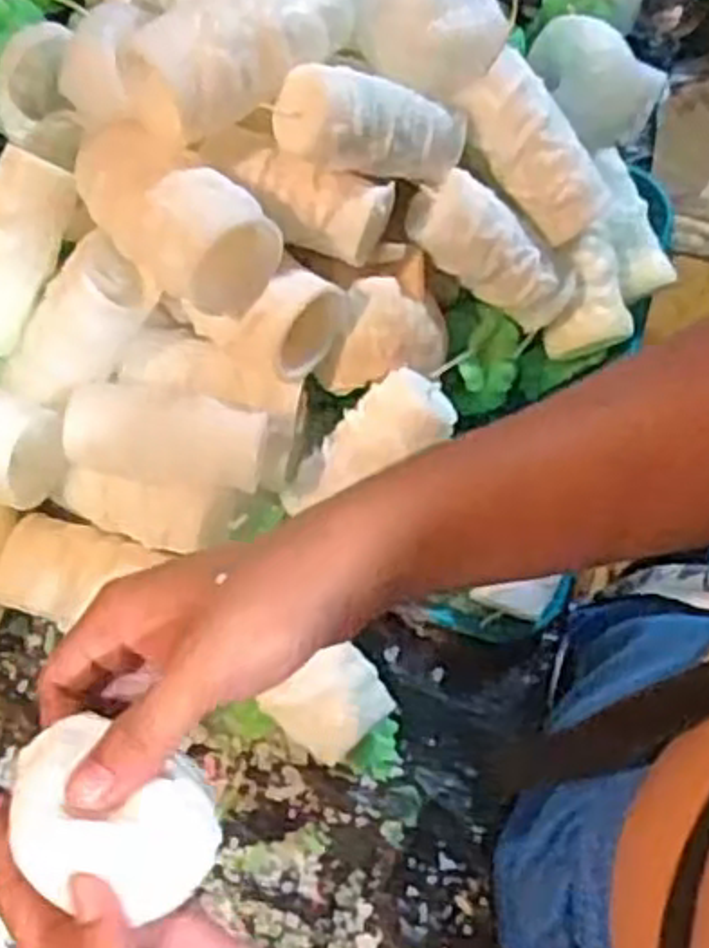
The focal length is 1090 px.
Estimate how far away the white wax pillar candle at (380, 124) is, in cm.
59.4
